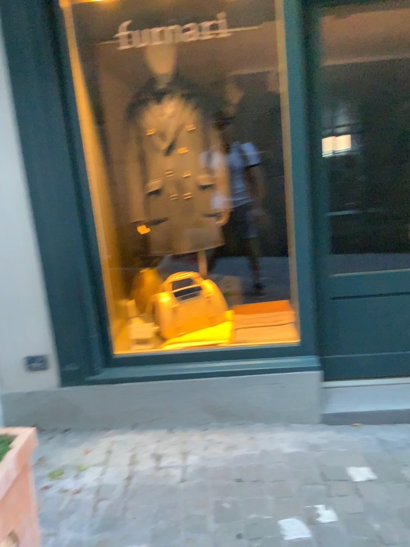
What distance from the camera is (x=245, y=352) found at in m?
2.26

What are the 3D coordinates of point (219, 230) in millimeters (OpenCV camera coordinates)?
(89, -207, 2543)

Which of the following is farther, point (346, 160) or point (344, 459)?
point (346, 160)

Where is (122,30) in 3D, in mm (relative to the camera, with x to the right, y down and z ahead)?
(-357, -1028, 1956)

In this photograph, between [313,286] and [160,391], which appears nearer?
[160,391]

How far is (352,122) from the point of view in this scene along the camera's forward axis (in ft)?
6.93

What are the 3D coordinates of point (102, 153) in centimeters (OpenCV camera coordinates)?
(-59, -66, 262)

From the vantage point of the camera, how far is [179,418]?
2.23 meters

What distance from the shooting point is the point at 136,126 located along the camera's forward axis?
2498mm

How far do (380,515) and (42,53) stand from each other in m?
2.27

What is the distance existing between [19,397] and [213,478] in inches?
41.2

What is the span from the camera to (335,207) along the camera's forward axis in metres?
2.21

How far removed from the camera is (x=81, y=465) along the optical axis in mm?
1948

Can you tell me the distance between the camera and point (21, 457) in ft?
3.66

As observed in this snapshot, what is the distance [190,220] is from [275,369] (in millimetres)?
957

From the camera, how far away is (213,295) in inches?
103

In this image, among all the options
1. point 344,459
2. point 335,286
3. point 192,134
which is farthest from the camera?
point 192,134

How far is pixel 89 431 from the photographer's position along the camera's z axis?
7.39 ft

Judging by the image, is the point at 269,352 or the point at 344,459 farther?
the point at 269,352

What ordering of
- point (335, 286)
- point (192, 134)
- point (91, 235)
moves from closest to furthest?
point (91, 235)
point (335, 286)
point (192, 134)

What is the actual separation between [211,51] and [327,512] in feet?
9.83

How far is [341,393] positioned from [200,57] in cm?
247

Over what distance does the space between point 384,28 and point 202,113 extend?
60.0 inches
